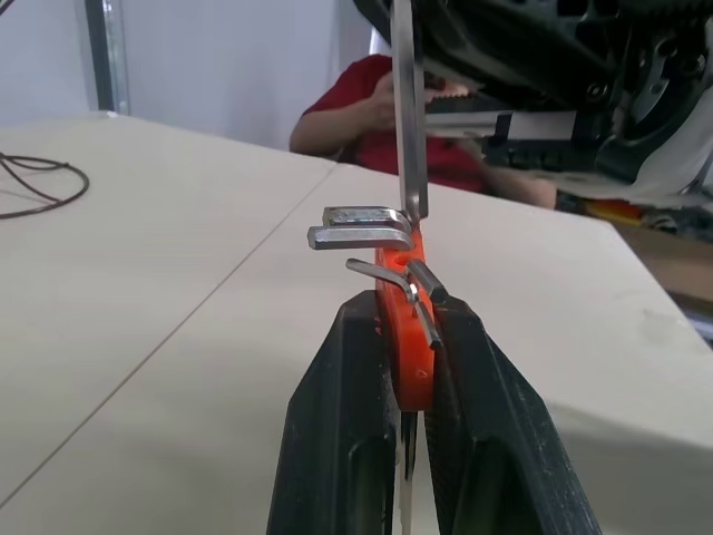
Give me the range from the camera to the hex key holder at (400, 334). Roughly is fine. Tell me briefly. Answer: 7 centimeters or so.
Roughly how far is the spot at (598, 128) from the spot at (383, 222) in the actual scene? Roughly is fine. Tell me briefly. Answer: About 6 centimeters, straight-line.
Of the spot at (51, 470) and the spot at (531, 152), which sits deeper in the scene? Tell me briefly. Answer: Probably the spot at (51, 470).
For my depth test, please say which of the spot at (519, 161) and the spot at (383, 222) is the farther object. Tell me briefly. Answer: Farther: the spot at (519, 161)
Quick one: depth of the spot at (371, 383)? Roughly is fine. Tell me briefly. Answer: Depth: 6 centimeters.
